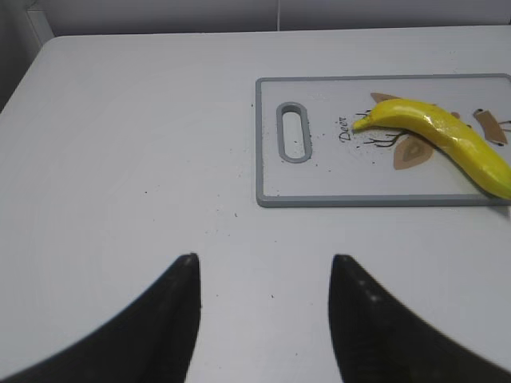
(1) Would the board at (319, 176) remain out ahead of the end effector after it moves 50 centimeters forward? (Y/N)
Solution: N
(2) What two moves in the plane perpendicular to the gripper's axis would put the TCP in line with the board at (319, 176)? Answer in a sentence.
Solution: The sideways and vertical offset from the gripper's axis to the board at (319, 176) is 6.6 centimeters to the right and 8.0 centimeters down.
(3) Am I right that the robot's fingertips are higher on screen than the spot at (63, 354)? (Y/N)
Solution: Y.
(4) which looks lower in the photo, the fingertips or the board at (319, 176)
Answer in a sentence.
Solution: In the photo, the fingertips appear lower than the board at (319, 176).
